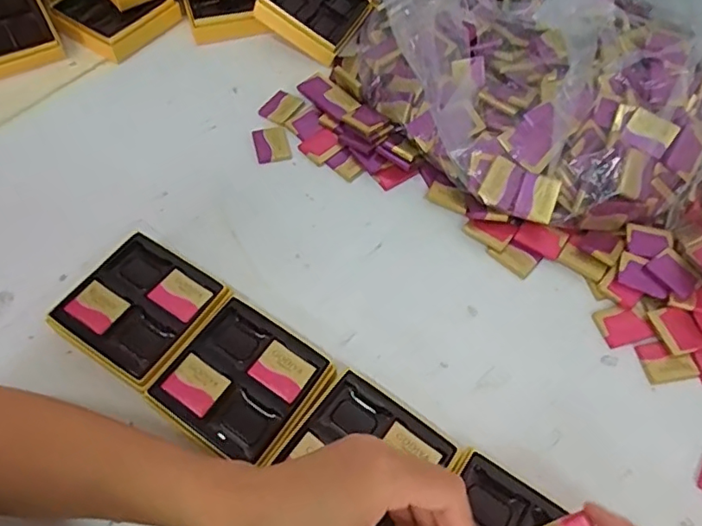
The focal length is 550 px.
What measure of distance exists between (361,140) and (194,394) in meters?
0.28

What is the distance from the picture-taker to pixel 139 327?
1.348 feet

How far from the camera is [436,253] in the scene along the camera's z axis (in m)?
0.48

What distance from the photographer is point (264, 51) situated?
61.6 cm

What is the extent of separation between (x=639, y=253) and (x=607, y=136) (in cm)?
10.6

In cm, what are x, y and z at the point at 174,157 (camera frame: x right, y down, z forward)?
(-16.8, -10.0, 52.2)

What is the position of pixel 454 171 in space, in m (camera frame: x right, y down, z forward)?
(0.094, -0.083, 0.499)

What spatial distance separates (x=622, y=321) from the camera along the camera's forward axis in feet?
1.48

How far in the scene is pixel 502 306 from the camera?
1.508 ft

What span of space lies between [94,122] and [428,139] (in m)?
0.33

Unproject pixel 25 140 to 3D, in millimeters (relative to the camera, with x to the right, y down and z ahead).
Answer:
(-315, -119, 534)

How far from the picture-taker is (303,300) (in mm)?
455

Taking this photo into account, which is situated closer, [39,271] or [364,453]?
[364,453]

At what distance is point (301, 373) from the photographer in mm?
389

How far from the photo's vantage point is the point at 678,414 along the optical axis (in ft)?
1.35

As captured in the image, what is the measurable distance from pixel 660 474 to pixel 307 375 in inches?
10.15

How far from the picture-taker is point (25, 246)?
1.586 feet

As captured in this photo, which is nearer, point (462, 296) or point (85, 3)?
point (462, 296)

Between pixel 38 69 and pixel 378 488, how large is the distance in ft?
1.84

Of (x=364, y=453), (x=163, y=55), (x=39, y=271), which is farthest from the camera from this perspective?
(x=163, y=55)

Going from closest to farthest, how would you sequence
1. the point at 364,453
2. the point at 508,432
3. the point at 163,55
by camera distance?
the point at 364,453 < the point at 508,432 < the point at 163,55

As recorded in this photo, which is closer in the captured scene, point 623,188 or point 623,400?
point 623,400

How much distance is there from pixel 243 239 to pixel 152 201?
3.60 inches
